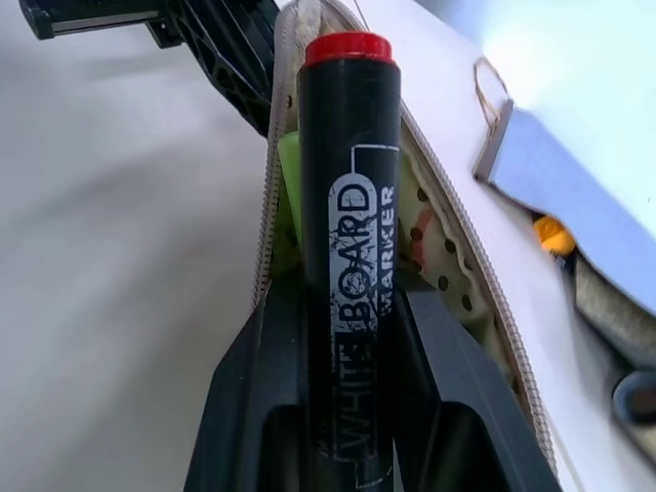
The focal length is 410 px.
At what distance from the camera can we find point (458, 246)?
95mm

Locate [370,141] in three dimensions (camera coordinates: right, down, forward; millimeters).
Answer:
(8, -18, 68)

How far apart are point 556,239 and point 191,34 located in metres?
0.385

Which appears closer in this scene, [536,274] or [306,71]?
[306,71]

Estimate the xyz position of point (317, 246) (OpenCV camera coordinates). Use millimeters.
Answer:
(-1, 0, 73)

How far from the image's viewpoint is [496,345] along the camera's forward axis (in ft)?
0.290

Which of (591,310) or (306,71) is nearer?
(306,71)

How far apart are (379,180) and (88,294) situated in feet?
0.418

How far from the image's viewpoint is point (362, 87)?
0.067 meters

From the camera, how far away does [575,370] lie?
289 mm

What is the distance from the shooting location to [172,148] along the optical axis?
0.205m

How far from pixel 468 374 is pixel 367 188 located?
3.4 centimetres

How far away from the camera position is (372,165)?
0.226ft

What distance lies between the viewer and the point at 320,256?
0.073 m

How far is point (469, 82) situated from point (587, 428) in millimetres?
510

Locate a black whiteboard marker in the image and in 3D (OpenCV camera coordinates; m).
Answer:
(349,206), at (0.005, -0.007, 0.069)

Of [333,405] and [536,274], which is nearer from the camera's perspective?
[333,405]

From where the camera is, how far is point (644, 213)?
55.7 centimetres
